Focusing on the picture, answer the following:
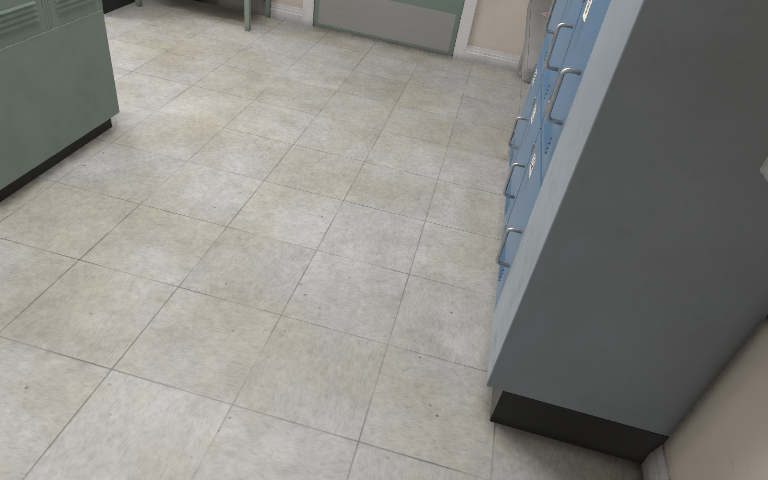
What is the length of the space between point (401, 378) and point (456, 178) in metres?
1.057

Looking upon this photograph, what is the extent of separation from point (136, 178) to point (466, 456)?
4.708 feet

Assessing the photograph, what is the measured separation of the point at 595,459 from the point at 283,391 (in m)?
0.757

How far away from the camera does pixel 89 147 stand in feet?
6.691

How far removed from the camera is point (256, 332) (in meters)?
1.460

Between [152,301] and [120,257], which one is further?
[120,257]

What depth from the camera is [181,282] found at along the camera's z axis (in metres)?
1.565

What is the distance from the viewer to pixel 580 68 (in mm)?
1114

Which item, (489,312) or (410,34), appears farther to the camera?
(410,34)

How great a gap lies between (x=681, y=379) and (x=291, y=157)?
1.564 m

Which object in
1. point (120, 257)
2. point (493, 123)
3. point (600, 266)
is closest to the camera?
point (600, 266)

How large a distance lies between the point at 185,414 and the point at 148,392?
0.109 metres

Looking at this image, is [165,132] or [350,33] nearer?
[165,132]

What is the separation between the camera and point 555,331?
1.132m

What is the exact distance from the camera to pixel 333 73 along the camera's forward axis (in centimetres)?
292.1

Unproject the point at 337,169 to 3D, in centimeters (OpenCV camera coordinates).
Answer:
(-18.2, -27.7, 216.5)

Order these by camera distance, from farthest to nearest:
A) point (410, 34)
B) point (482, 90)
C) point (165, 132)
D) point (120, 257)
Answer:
point (410, 34) > point (482, 90) > point (165, 132) > point (120, 257)

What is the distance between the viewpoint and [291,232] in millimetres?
1813

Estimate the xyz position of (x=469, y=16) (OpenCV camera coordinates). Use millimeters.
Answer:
(499, -1305, 3221)

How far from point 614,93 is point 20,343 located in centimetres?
140.3

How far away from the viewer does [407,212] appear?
1.999 metres

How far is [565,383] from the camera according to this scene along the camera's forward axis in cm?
121.1

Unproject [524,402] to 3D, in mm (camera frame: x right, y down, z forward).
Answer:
(325, 376, 1276)
